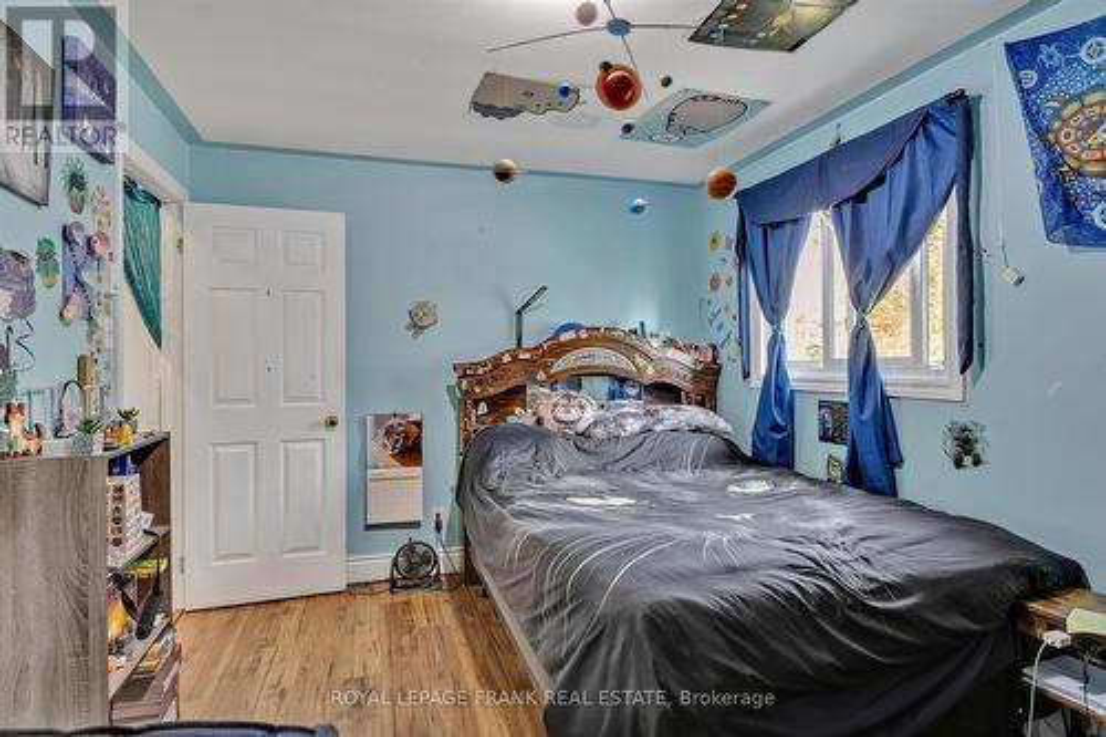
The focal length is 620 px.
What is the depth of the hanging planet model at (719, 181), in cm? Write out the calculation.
Edges: (705, 183), (737, 183)
True size ≈ 12.4 cm
Size in the image = 737 - 705 = 32 px
Depth = focal length * true size / size in the image = 620 * 12.4 / 32 = 240.2 cm
